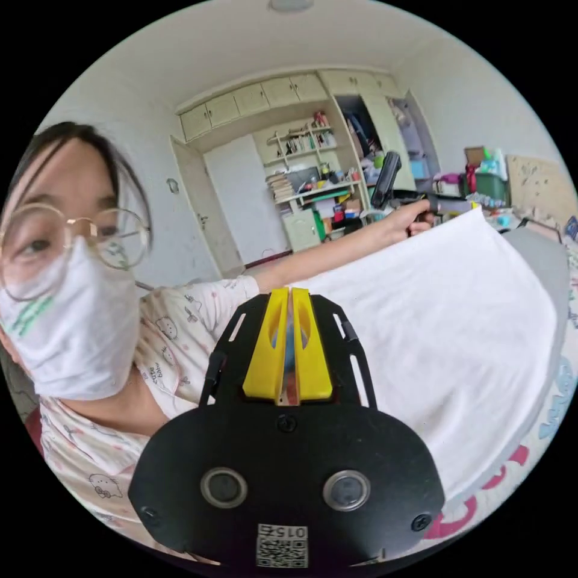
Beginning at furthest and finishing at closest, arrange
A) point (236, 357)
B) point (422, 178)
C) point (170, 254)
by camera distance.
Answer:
point (422, 178) > point (170, 254) > point (236, 357)

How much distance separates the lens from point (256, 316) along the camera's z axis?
0.308 feet

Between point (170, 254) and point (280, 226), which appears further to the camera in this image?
point (280, 226)

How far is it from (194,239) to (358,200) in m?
2.45

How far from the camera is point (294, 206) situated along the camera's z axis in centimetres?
239.4

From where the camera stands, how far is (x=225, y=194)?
2.77 meters

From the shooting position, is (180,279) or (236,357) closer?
(236,357)

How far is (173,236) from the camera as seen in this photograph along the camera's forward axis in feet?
4.72

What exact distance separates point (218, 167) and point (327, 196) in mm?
2126

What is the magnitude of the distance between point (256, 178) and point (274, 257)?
1.56 metres

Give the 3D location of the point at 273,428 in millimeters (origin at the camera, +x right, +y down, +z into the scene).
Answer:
(-5, 42, 43)

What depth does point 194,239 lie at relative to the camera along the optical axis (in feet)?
6.00

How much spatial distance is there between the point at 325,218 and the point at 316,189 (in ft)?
1.78

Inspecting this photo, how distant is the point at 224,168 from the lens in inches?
101.18

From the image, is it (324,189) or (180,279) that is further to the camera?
(324,189)

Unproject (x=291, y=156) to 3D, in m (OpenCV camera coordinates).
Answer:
(0.049, -2.428, 2.449)

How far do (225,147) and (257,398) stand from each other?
3.85 meters

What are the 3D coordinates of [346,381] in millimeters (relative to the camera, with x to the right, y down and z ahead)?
(23, 36, 61)

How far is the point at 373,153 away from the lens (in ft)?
6.68

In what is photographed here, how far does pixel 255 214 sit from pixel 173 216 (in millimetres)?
1740

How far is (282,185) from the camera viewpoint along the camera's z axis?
2216 mm

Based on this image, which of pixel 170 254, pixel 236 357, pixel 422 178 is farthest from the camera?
pixel 422 178

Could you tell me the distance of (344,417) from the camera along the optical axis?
0.04m
